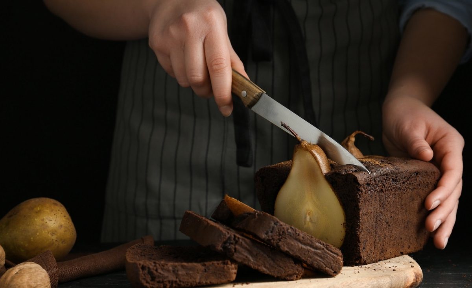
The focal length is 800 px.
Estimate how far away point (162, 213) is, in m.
0.98
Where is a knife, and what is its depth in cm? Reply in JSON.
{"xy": [290, 118], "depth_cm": 75.7}
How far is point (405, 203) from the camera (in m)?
0.78
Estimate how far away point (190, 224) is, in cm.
70.1
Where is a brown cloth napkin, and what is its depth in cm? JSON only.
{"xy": [86, 262], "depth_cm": 75.2}
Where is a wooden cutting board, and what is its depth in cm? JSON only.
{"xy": [347, 277], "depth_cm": 69.3}
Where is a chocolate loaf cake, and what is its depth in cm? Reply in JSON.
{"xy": [369, 205], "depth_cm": 73.9}
